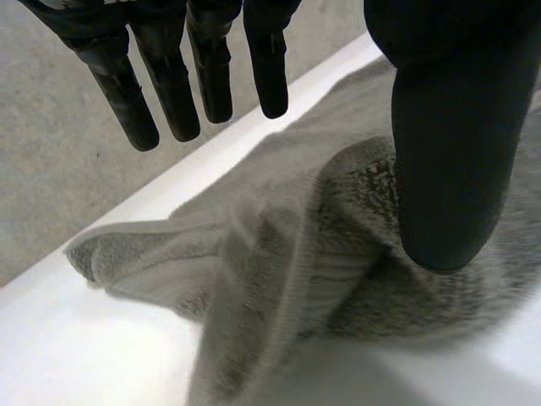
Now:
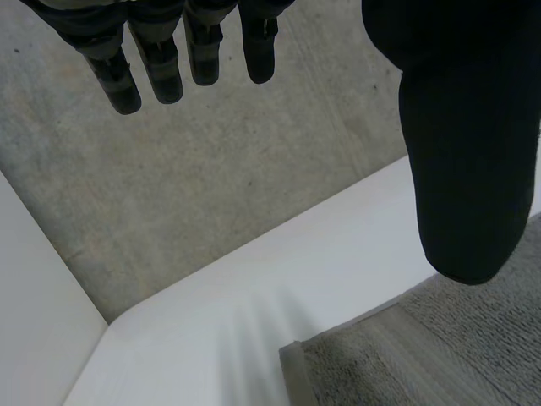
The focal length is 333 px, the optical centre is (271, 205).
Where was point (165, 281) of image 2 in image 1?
[22, 265]
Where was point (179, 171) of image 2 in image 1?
[13, 149]
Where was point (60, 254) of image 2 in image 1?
out of view
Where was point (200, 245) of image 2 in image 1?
[55, 223]
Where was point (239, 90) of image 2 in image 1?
[66, 58]
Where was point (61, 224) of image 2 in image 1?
out of view
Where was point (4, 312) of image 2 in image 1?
out of view
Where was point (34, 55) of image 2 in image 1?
out of view
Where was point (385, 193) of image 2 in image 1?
[223, 148]
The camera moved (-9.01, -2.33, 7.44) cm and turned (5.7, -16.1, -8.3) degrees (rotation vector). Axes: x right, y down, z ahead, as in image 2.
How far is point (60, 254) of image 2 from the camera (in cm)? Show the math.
Match in image 1: out of view, so can't triangulate
Depth by eye ≈ 58.8 cm
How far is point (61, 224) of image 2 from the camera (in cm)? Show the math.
Match in image 1: out of view, so can't triangulate
Depth by eye ≈ 58.2 cm
